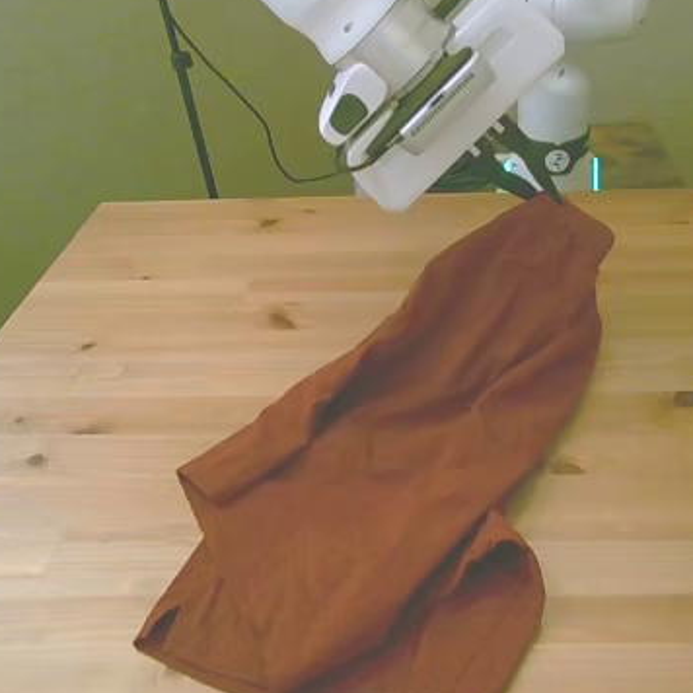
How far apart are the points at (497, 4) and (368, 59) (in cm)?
10.6
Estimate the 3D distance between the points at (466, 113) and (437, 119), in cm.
2.4
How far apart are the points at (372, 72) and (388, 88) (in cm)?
1.6
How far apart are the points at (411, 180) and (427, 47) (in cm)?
11.2
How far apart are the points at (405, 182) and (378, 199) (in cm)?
2.6
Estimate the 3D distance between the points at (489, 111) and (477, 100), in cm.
1.4
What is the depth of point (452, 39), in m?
0.584
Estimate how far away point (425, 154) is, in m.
0.620
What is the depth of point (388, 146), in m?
0.616
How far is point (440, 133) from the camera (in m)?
0.614
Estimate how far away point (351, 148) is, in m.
0.602
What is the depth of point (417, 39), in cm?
55.9
